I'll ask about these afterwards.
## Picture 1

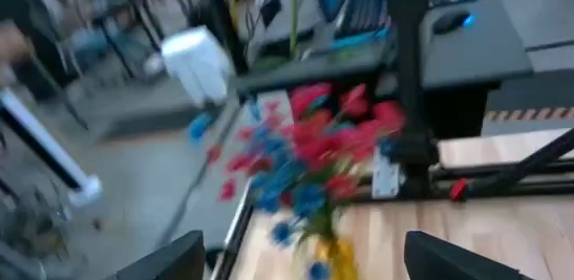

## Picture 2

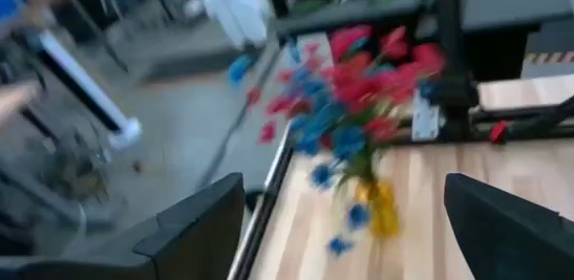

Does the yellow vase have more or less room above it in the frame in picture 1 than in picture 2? more
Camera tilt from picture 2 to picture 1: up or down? up
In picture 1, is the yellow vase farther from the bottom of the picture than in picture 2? no
